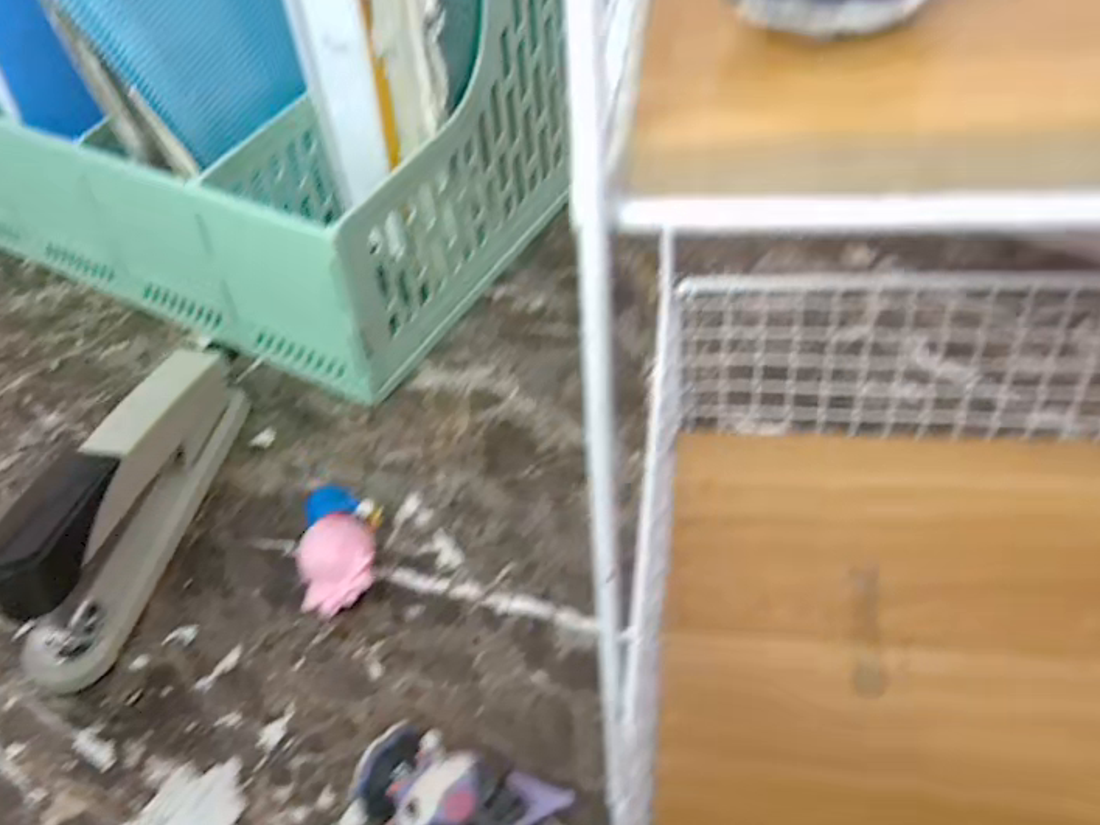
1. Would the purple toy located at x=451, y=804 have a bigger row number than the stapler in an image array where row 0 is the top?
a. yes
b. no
a. yes
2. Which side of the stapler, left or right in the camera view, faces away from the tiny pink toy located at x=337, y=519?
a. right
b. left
b. left
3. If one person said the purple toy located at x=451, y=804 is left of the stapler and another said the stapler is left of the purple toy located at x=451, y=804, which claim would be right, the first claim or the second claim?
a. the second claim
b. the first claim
a. the second claim
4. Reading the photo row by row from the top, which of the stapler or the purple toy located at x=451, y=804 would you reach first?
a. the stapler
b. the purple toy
a. the stapler
